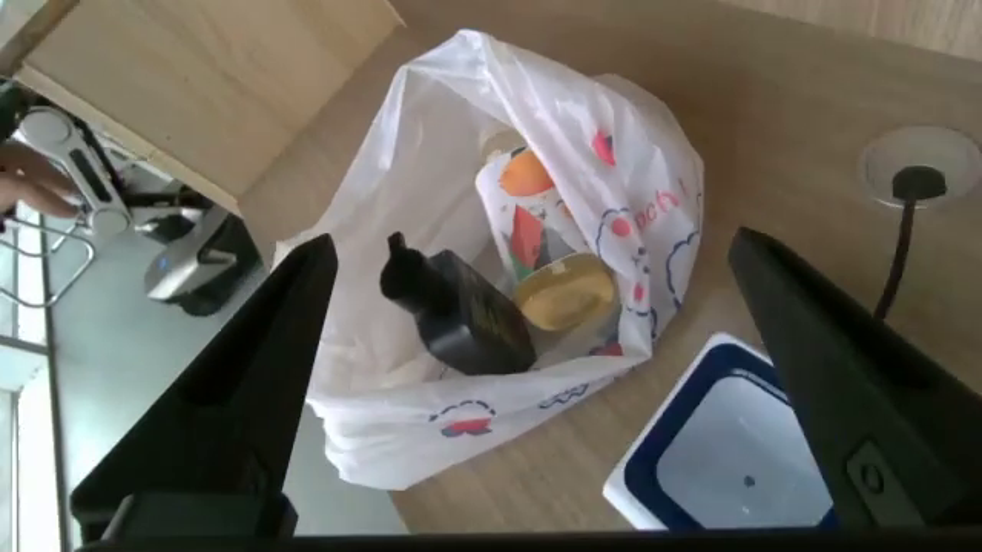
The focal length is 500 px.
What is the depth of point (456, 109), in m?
0.367
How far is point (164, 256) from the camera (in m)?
1.683
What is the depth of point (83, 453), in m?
1.831
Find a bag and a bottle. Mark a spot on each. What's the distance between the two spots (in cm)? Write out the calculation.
Bag: at (415, 416), depth ~ 28.4 cm
Bottle: at (471, 328), depth ~ 28.5 cm
Offset in the image plane ~ 5.9 cm
Depth offset = 28.5 - 28.4 = 0.1 cm
Straight-line distance = sqrt(offset in the image plane**2 + depth offset**2) = sqrt(5.9**2 + 0.1**2) = 5.9 cm
